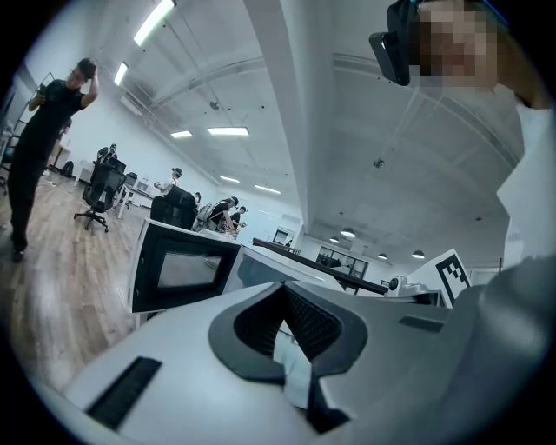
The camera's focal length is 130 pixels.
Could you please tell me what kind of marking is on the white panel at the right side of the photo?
A black-and-white square marker pattern
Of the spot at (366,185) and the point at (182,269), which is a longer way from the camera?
The spot at (366,185).
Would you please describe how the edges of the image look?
Dark and rounded, with fisheye distortion
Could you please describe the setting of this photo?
It is a large indoor workspace with a wood-look floor, office chairs and several people.
